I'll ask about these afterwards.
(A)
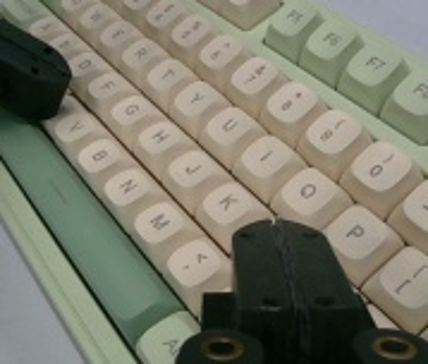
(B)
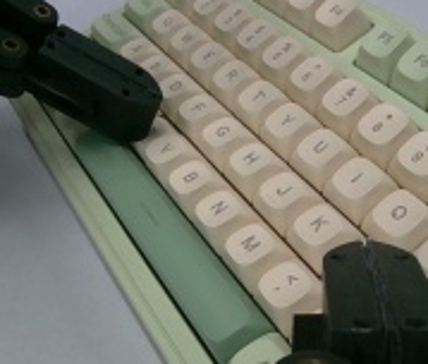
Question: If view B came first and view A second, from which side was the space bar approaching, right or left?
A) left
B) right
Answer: B) right

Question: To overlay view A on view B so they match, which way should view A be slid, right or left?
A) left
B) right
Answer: B) right

